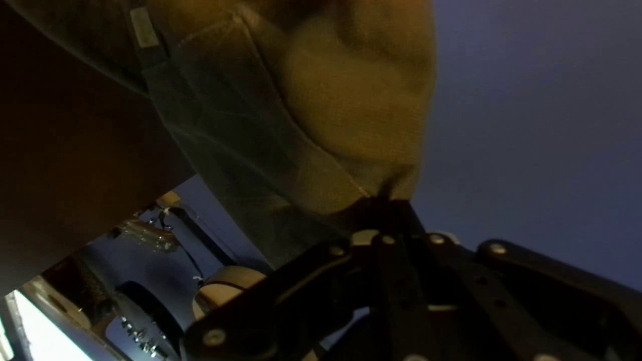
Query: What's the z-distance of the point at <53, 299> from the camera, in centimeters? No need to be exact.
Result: about 142 centimeters
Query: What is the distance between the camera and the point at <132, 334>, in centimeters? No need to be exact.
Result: about 119 centimeters
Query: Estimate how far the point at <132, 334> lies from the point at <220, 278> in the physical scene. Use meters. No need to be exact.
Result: about 0.63 meters
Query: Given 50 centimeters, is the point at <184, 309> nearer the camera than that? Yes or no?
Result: no
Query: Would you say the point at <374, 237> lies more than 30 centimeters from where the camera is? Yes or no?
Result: no
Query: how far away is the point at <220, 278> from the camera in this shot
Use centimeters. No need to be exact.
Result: about 79 centimeters
